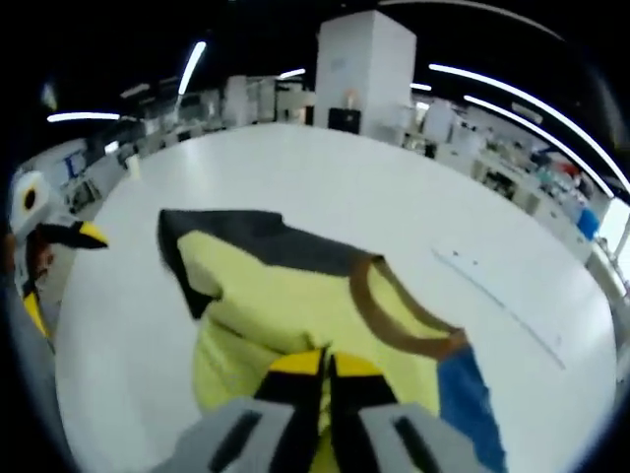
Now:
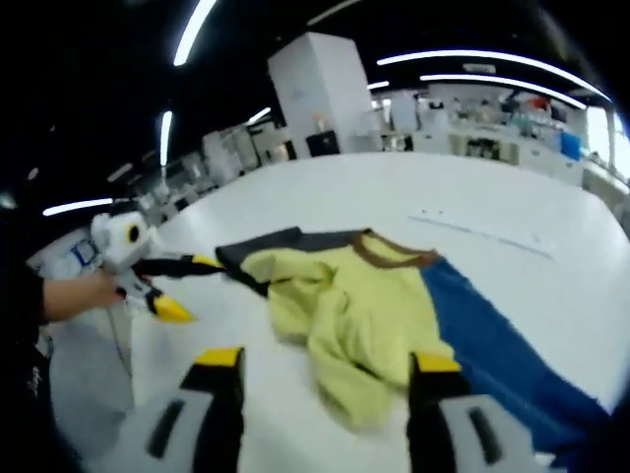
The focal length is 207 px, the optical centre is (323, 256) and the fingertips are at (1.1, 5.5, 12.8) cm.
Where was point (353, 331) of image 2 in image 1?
out of view
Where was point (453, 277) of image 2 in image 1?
[475, 386]
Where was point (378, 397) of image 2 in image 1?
out of view
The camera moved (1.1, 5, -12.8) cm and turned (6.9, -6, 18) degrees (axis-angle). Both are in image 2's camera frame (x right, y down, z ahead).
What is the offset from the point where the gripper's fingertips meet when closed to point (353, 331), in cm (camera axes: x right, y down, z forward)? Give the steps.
Match in image 1: out of view, so can't triangulate
Depth ~ 15.8 cm
Right of the camera ~ 2.5 cm
Down from the camera ~ 6.0 cm
Offset = (right, down, depth) - fingertips = (2.5, 6.0, 15.8) - (1.1, 5.5, 12.8) = (1.4, 0.5, 3.0) cm
Between the fingers? no
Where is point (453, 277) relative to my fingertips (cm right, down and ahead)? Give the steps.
Match in image 1: (475, 386)
Lens distortion: too large to triangulate
Depth ~ 21.7 cm
Right of the camera ~ 15.9 cm
Down from the camera ~ 2.5 cm
Offset = (right, down, depth) - fingertips = (15.9, 2.5, 21.7) - (1.1, 5.5, 12.8) = (14.8, -3.0, 8.9) cm
Between the fingers? no
